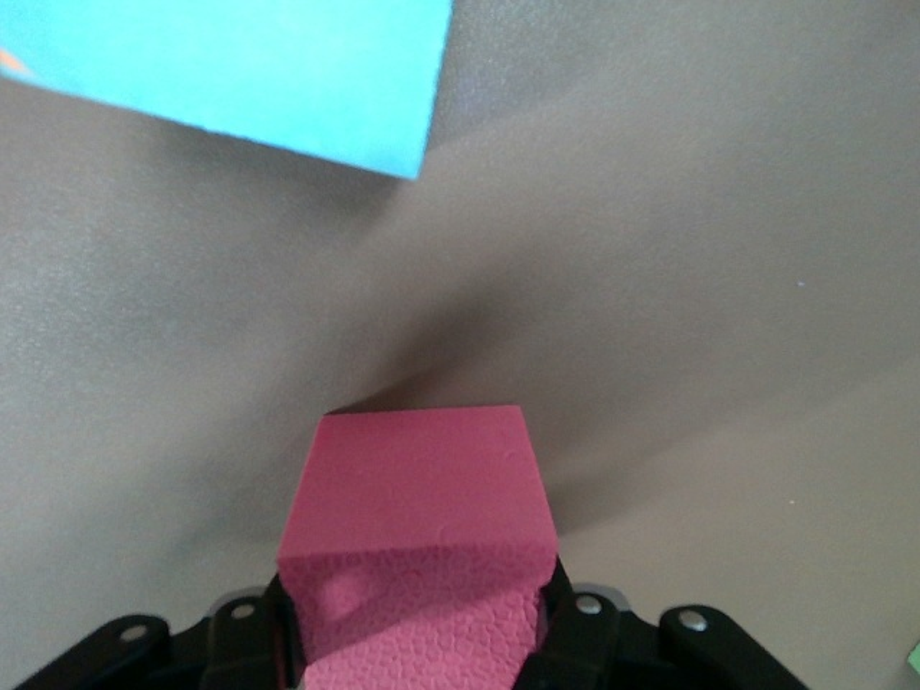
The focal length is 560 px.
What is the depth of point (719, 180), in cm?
14.8
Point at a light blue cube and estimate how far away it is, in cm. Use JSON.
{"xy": [246, 74], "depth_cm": 8.1}
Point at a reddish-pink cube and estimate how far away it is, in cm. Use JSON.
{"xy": [419, 539], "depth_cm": 11.8}
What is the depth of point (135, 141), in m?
0.135
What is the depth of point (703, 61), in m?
0.136
